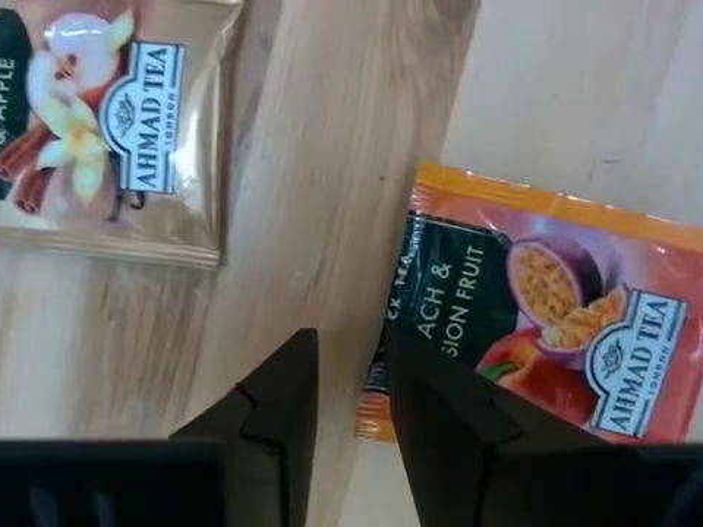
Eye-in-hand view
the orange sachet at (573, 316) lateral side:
right
